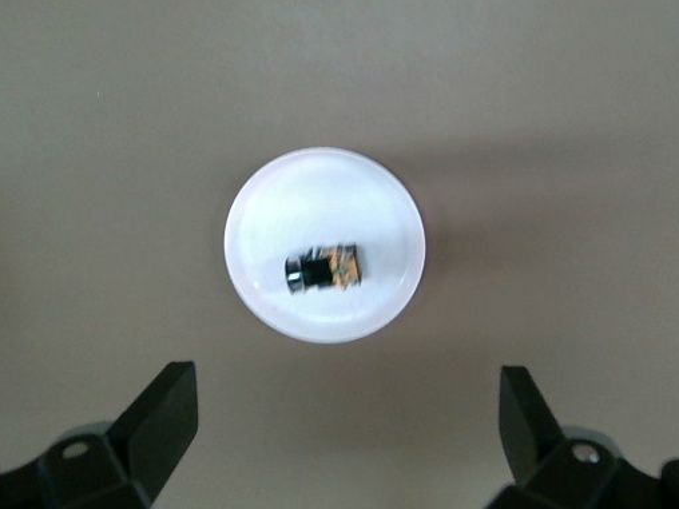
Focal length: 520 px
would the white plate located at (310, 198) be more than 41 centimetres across no
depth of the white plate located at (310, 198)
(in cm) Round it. 48
